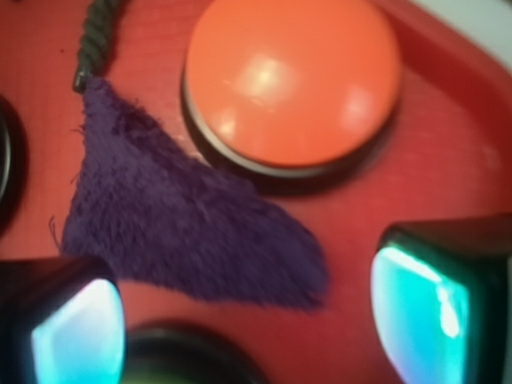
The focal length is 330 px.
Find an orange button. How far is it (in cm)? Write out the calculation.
Pixel: (292, 77)
Edge pixels: (204, 12), (379, 128)
Span in pixels = √((379 - 204)² + (128 - 12)²) = 210 px
Physical span ≈ 7.2 cm
Depth = focal length × physical span / span in pixels = 330 × 7.2 / 210 = 11.3 cm
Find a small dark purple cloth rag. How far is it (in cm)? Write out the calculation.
Pixel: (174, 223)
Edge pixels: (142, 281), (220, 170)
Span in pixels = √((220 - 142)² + (281 - 170)²) = 136 px
Physical span ≈ 5.0 cm
Depth = focal length × physical span / span in pixels = 330 × 5.0 / 136 = 12.1 cm
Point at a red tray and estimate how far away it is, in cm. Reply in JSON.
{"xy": [470, 149], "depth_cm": 13.5}
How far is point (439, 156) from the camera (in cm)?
13.5
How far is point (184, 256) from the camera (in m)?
0.114
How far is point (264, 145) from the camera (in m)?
0.106
